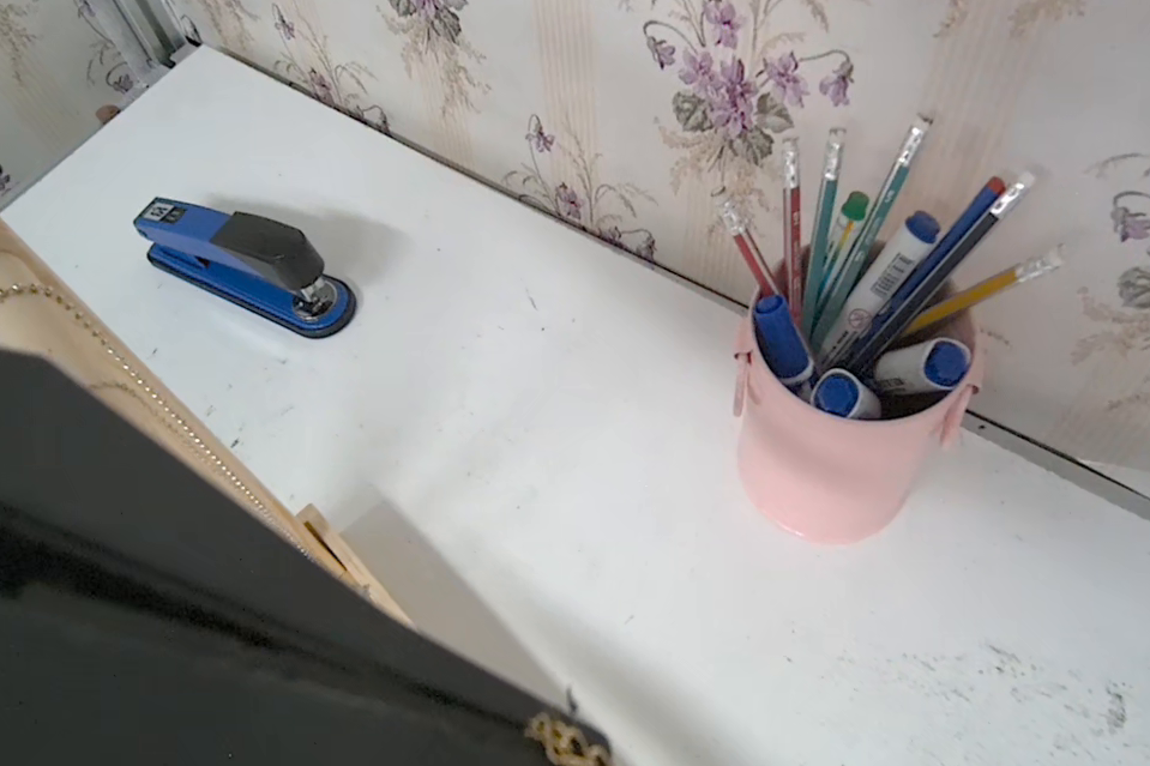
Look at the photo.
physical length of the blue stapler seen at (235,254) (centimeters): 14.9
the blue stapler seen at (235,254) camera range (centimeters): 47.6
